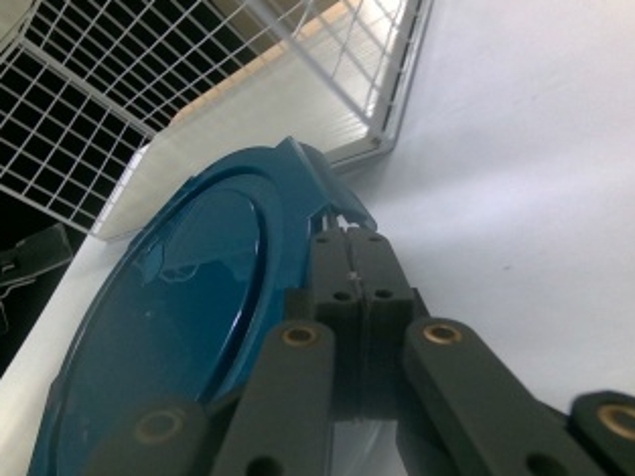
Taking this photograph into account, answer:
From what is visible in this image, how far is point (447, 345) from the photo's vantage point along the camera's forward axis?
0.220ft

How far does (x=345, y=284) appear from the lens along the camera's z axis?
85 millimetres

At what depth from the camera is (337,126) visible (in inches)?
9.66

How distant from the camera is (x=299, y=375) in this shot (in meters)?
0.060

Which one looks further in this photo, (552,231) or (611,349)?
(552,231)

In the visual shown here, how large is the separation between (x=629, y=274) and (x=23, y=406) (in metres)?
0.495

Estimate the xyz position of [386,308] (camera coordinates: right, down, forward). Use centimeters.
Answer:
(1.2, 1.3, 7.9)

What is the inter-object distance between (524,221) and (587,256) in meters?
0.025

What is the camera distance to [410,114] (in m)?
0.231

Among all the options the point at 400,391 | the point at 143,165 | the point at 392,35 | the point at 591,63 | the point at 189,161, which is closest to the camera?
the point at 400,391

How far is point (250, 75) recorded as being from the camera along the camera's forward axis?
16.00 inches

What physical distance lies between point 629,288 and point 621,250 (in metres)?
0.012

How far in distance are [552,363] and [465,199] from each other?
0.240ft

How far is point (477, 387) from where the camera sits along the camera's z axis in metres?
0.058

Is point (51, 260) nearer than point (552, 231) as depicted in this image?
No

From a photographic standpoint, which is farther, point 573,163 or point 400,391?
point 573,163

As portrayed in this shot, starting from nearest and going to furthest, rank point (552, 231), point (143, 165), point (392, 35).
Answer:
point (552, 231) < point (392, 35) < point (143, 165)

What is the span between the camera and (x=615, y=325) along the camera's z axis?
120 mm

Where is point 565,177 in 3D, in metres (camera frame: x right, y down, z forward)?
(0.085, -0.021, 0.153)

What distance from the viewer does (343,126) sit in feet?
0.789

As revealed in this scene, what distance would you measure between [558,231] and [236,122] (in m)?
0.282

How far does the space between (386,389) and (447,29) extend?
228 millimetres

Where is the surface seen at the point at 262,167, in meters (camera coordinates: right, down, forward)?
(-0.024, -0.030, 0.189)
